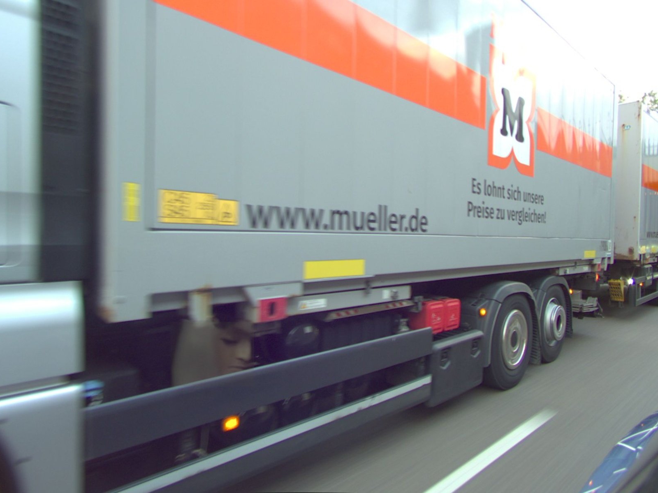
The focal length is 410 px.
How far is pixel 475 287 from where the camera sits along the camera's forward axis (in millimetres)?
4218

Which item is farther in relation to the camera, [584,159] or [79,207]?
[584,159]

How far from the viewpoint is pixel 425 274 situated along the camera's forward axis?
320 centimetres

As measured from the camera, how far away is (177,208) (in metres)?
1.70

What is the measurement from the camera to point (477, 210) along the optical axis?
3.60m

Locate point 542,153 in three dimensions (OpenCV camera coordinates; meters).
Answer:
(2.29, -0.97, 4.55)

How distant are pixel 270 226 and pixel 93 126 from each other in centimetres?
90

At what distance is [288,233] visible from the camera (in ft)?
7.16

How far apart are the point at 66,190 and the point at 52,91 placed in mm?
366

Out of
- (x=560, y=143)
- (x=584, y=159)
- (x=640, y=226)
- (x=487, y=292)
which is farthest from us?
(x=640, y=226)

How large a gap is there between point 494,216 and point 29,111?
11.7 ft

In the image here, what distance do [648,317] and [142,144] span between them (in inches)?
384

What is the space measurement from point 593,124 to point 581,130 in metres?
0.39

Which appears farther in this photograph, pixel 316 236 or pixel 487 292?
pixel 487 292

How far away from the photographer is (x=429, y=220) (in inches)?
124

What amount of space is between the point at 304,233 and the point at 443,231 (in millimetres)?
1415

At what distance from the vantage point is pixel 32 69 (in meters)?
1.43

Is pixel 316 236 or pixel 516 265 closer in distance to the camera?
pixel 316 236

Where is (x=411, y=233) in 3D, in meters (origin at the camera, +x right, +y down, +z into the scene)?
(0.59, -0.09, 2.96)

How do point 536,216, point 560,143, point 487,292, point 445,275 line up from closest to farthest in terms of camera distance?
point 445,275 → point 487,292 → point 536,216 → point 560,143

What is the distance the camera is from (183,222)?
5.70 feet

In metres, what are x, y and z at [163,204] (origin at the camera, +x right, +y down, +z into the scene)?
(-0.73, -0.18, 1.76)

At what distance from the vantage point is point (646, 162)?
7785 mm
